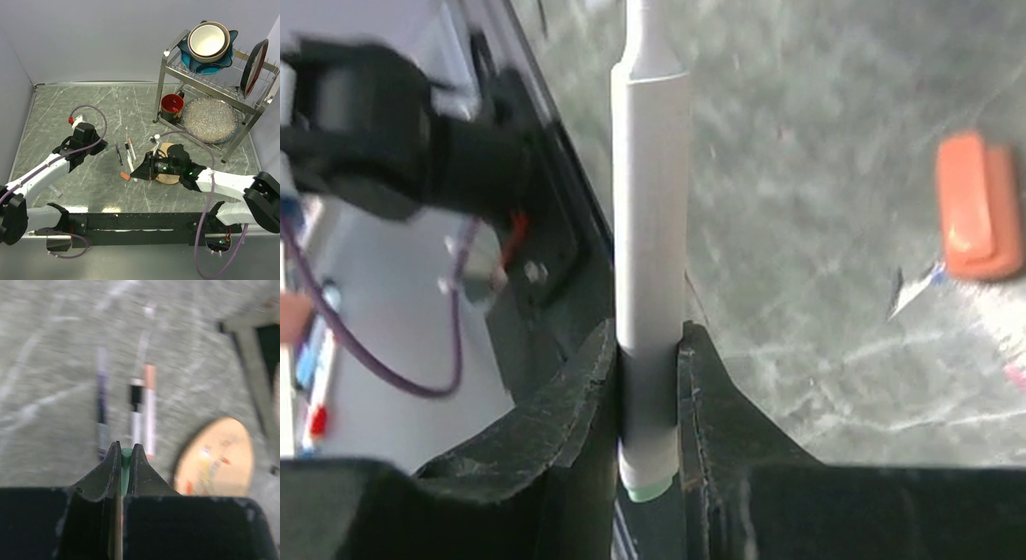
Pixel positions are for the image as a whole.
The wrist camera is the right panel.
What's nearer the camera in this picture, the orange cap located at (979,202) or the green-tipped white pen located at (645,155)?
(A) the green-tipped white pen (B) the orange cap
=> (A)
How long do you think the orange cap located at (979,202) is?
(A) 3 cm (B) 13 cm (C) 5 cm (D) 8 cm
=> (C)
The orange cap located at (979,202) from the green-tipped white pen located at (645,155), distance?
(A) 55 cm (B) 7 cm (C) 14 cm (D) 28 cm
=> (C)
